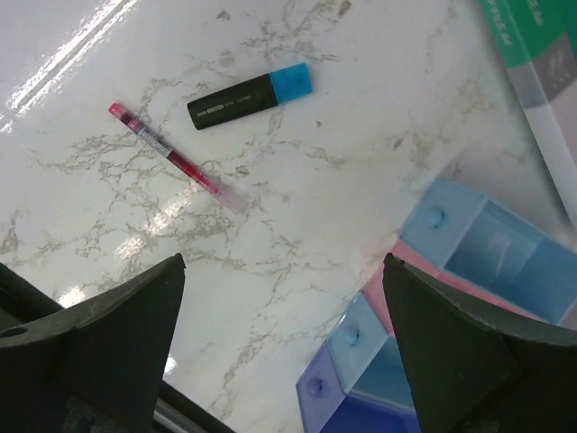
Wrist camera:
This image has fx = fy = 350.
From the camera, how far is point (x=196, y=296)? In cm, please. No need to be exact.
approx. 37 cm
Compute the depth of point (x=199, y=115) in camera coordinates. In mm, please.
approx. 294 mm
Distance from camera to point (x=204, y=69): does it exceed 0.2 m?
yes
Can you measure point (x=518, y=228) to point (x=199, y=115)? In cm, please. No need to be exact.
approx. 34 cm
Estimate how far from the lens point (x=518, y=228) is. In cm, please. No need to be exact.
approx. 36 cm
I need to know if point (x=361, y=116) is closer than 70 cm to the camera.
yes
